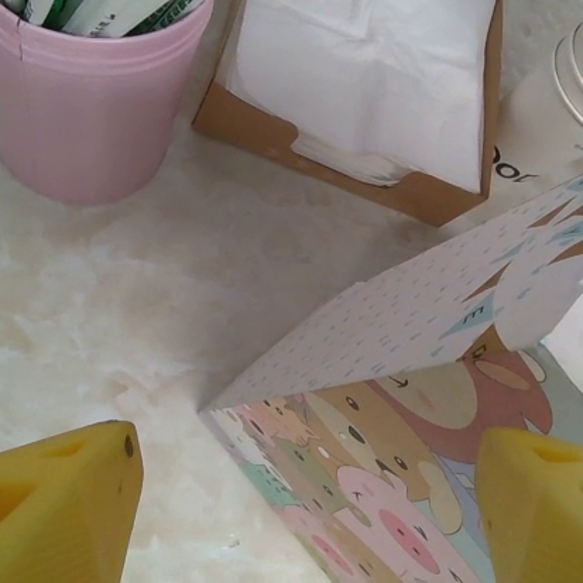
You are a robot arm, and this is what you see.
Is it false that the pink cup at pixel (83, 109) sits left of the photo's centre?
no

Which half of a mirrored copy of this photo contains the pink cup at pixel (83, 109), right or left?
right

